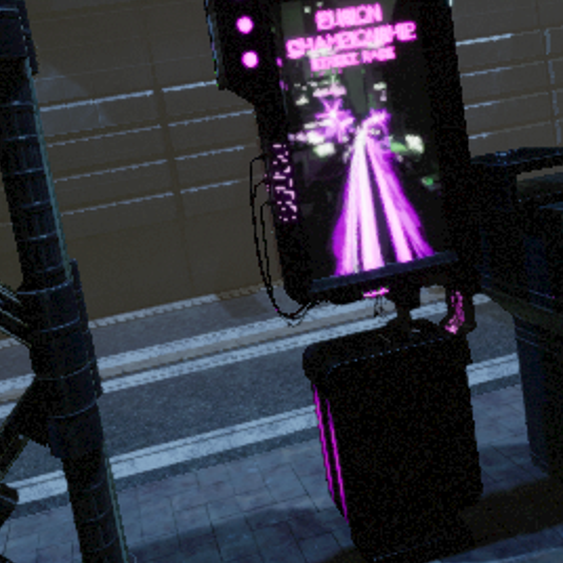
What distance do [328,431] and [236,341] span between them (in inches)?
314

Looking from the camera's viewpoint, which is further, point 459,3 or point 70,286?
point 459,3

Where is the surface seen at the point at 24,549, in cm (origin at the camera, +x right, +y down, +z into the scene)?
(-319, 323, 848)

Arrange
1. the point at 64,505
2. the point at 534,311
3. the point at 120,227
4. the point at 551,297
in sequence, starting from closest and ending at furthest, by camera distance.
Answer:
1. the point at 551,297
2. the point at 534,311
3. the point at 64,505
4. the point at 120,227

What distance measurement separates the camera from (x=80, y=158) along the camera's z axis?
1746 cm

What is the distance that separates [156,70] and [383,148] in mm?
12879

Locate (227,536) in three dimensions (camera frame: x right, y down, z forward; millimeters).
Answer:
(-660, 2900, 8180)

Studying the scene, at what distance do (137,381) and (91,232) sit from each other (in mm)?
6024

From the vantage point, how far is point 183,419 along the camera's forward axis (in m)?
11.5

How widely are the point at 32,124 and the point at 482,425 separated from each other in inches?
295

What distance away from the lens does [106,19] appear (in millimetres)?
17107

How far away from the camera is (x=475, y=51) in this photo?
1993 centimetres

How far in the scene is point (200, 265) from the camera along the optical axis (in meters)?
19.2

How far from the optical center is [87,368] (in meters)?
5.19

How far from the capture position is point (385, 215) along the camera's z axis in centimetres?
666

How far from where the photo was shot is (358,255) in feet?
21.9

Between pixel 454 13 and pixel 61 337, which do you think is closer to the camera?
pixel 61 337

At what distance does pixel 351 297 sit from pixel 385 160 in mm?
1370

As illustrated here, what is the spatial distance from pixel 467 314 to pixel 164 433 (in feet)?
19.2

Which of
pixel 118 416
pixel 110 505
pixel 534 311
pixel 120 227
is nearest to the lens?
pixel 110 505

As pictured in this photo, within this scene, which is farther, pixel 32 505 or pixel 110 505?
pixel 32 505

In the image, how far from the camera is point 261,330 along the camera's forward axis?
15.5 m

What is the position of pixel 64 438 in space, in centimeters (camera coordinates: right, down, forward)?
(-166, 115, 513)
